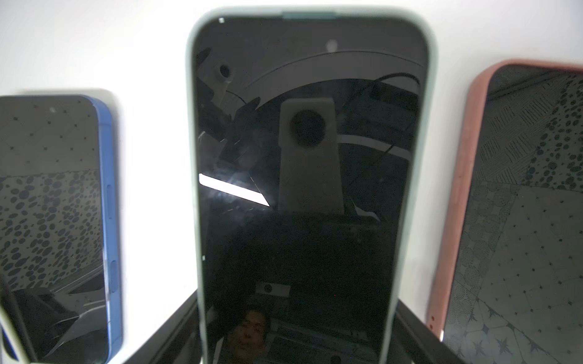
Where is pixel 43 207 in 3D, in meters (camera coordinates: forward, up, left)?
(0.117, -0.014, 0.141)

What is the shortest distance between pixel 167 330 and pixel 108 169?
3.88 inches

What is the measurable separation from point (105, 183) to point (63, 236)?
1.51 inches

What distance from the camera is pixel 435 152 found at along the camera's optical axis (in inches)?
4.40

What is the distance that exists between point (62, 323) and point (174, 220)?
87mm

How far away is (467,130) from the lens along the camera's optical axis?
104 millimetres

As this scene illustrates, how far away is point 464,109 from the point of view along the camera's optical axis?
0.357ft

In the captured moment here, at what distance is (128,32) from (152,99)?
1.53 inches

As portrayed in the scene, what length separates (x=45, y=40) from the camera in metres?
0.12

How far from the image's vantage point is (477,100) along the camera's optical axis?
0.331 ft

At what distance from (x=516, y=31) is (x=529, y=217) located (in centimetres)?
9.0

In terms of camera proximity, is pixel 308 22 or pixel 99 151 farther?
pixel 99 151

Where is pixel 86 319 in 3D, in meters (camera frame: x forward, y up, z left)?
(0.120, -0.075, 0.119)

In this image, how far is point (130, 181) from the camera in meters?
0.12

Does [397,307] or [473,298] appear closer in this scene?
[397,307]

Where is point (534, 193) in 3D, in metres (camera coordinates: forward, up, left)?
(0.101, -0.005, -0.117)

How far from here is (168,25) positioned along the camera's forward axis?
0.380ft

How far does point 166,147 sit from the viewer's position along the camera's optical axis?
11.9cm

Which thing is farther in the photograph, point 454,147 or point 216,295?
point 454,147

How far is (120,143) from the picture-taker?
12.0 cm

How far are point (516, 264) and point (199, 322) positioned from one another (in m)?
0.14
